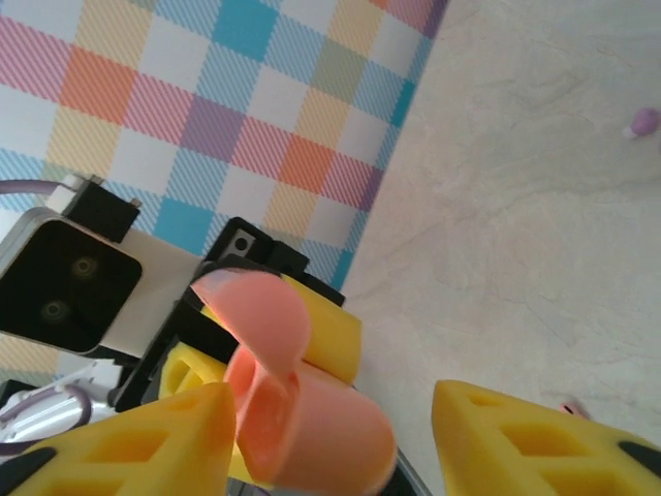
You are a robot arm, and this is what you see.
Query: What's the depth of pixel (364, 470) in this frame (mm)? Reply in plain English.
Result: The z-distance from the camera to pixel (364, 470) is 83 mm.
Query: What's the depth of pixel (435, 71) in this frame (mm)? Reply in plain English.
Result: The z-distance from the camera to pixel (435, 71) is 658 mm.
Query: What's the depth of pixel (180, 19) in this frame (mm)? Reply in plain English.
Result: The z-distance from the camera to pixel (180, 19) is 618 mm.
